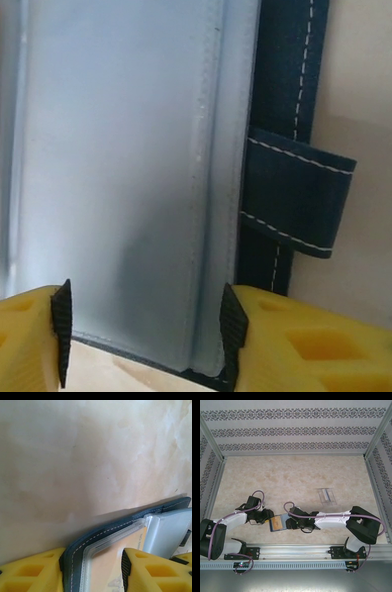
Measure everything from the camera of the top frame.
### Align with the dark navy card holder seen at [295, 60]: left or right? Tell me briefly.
I'd say right.

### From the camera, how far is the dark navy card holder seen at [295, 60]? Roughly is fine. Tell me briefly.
Somewhere near 91 mm.

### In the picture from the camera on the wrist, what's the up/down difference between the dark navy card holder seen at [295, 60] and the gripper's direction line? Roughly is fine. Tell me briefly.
It's 53 mm up.

